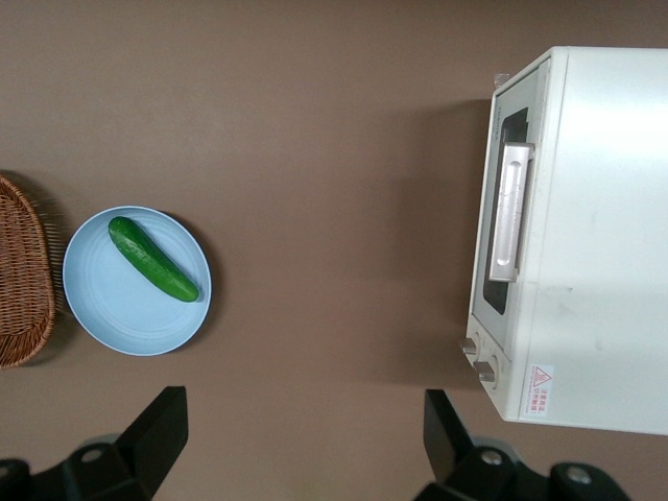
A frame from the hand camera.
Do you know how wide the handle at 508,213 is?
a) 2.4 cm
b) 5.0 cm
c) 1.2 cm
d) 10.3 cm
a)
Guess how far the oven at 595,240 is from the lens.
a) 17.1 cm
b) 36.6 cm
b)
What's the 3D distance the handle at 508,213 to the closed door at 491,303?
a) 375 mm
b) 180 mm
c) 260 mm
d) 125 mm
d)
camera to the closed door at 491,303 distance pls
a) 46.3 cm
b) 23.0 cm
a)
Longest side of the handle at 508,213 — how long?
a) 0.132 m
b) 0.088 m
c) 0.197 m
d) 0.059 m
a)
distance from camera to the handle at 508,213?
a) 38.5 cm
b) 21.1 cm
a)
